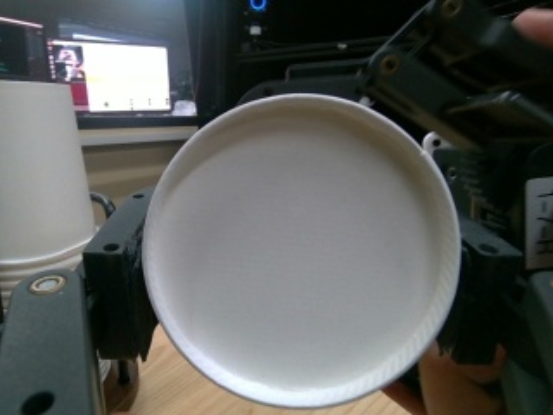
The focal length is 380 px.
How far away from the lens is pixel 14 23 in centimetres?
147.0

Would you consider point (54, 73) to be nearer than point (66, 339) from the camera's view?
No

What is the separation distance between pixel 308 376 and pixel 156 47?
2.249 meters

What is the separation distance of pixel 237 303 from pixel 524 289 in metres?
0.057

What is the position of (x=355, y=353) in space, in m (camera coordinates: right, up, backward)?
(0.016, -0.030, -0.079)

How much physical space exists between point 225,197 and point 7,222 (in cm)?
15.7

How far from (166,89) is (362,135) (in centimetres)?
223.9

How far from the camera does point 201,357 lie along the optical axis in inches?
3.01

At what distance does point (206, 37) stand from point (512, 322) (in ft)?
4.988

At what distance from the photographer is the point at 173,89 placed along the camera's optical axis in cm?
215.4

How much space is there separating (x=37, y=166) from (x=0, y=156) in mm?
16

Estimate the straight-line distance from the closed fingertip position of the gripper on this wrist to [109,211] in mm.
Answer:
145

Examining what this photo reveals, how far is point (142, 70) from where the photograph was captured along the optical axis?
1.977 m

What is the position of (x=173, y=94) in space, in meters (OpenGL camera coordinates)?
(-0.607, 0.666, -2.159)

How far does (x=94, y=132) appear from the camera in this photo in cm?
148.4

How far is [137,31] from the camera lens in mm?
1907

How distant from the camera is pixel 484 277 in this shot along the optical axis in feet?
0.255

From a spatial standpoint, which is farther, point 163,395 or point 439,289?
point 163,395

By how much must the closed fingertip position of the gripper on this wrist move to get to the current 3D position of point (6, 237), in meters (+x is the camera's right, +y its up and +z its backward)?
(-0.136, -0.008, -0.063)

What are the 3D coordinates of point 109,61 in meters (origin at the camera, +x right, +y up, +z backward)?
(-0.845, 0.741, -1.825)

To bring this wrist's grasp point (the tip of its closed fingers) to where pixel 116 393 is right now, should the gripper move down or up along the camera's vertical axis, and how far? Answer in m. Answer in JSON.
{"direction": "down", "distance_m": 0.110}

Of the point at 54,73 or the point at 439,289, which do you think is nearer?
the point at 439,289

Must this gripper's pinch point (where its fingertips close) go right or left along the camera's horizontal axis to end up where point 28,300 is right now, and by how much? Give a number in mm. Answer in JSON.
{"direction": "left", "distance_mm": 43}

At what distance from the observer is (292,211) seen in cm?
8.2

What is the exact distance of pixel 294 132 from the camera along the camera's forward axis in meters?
0.083

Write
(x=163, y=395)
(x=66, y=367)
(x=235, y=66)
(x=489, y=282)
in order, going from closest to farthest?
1. (x=66, y=367)
2. (x=489, y=282)
3. (x=163, y=395)
4. (x=235, y=66)

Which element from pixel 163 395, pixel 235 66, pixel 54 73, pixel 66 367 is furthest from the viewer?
pixel 54 73
